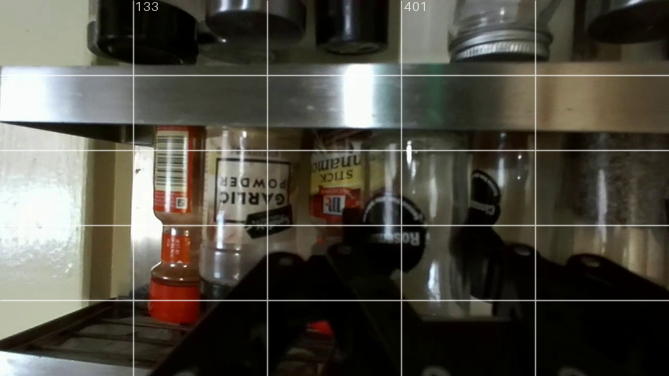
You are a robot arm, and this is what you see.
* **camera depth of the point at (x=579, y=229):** 7 inches
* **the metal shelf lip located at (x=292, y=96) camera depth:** 6 inches
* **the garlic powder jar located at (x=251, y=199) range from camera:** 6 inches
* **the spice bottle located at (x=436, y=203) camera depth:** 6 inches
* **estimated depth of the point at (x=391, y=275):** 6 inches
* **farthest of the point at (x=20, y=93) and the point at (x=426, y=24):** the point at (x=426, y=24)
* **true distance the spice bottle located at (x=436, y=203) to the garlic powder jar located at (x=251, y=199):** 3 inches
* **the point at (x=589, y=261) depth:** 5 inches
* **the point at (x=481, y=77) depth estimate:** 5 inches
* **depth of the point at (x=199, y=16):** 7 inches
